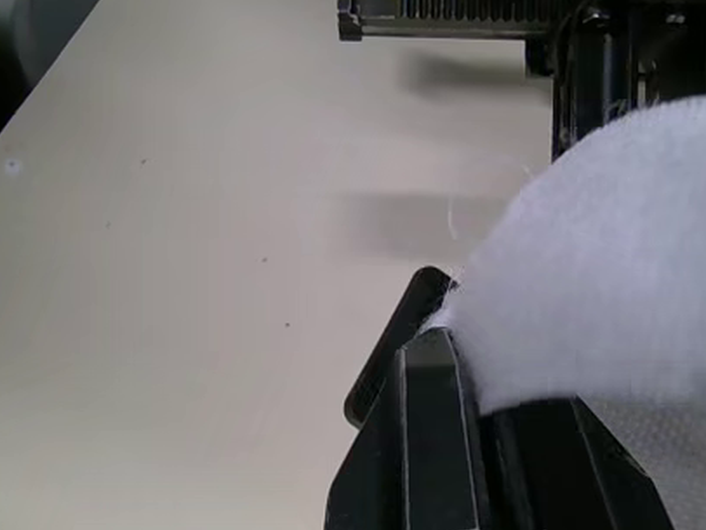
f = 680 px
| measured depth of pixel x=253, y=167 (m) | 0.18 |
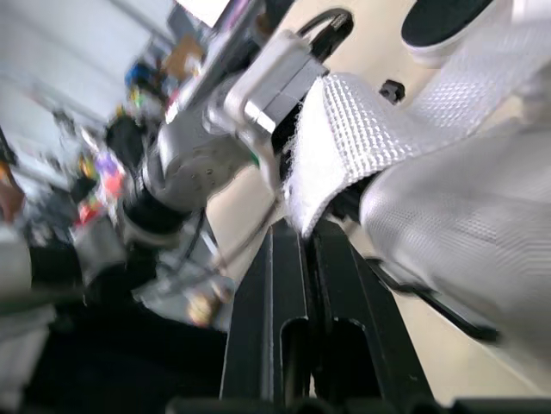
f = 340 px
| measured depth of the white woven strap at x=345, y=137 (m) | 0.08 |
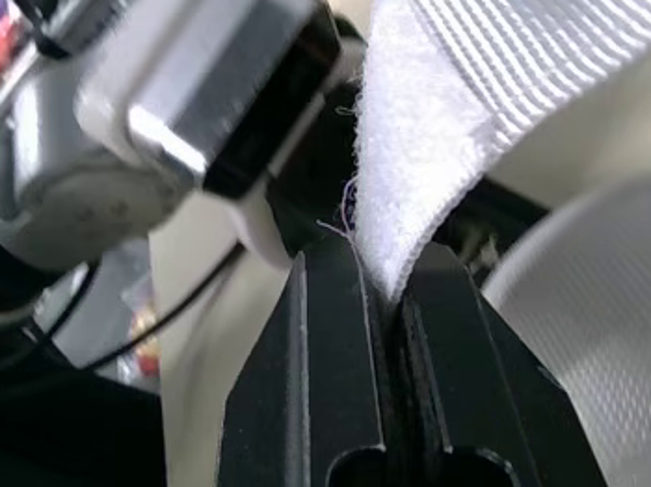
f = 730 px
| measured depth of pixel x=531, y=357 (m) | 0.07 |
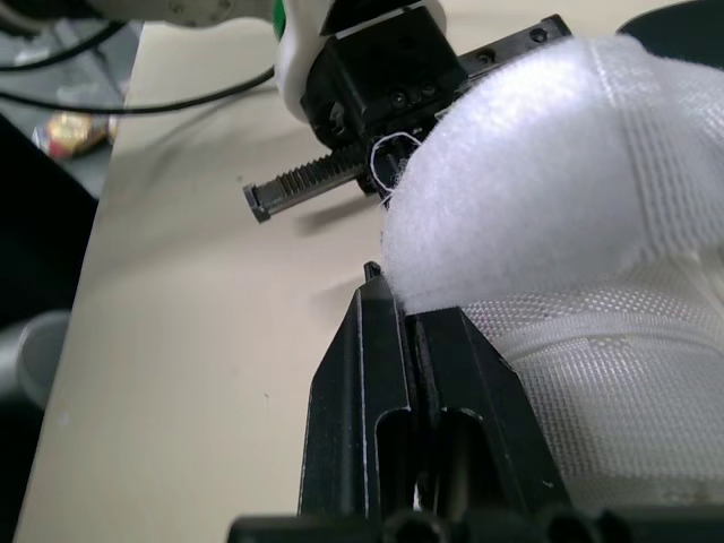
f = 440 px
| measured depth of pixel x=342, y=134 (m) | 0.16 |
